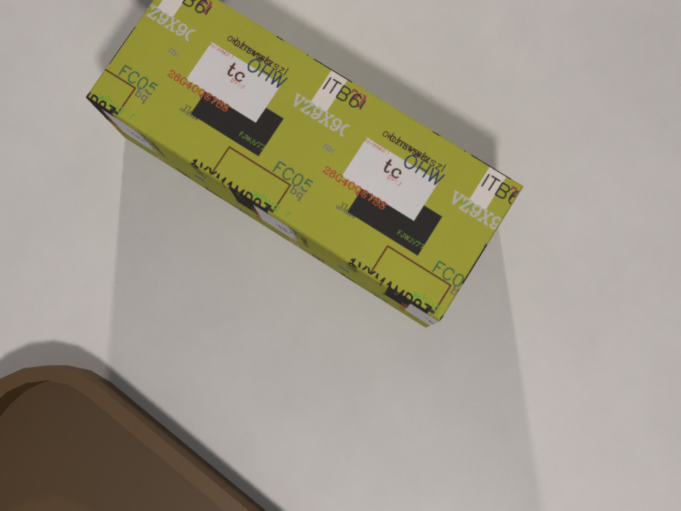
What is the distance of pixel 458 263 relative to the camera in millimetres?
377

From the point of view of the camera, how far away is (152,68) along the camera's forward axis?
0.390 metres

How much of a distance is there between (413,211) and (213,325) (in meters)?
0.134

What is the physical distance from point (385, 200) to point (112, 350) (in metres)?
0.174

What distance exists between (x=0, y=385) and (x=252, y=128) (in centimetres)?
18.1

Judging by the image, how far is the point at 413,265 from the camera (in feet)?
1.236

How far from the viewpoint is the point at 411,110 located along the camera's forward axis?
46.0cm

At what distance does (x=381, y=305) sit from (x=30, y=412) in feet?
0.639

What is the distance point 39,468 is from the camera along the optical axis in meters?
0.432

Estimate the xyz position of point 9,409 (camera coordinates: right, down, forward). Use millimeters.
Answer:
(-175, 81, 436)

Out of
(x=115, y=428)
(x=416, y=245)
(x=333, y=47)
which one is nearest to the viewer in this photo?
(x=416, y=245)

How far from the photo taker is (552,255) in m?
0.448

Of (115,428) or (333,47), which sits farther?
(333,47)

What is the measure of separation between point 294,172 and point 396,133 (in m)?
0.051

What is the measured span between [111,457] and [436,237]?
0.680 feet

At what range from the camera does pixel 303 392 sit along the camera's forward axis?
1.442 ft

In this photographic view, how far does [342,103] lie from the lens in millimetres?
387

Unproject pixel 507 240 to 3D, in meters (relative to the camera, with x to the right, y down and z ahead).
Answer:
(0.091, -0.008, 0.450)

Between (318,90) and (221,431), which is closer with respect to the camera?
(318,90)

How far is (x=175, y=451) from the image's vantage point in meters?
0.408

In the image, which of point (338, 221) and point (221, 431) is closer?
point (338, 221)

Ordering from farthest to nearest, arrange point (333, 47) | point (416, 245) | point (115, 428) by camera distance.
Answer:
point (333, 47), point (115, 428), point (416, 245)

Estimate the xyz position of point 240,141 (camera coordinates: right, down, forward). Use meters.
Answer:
(-0.047, -0.053, 0.385)
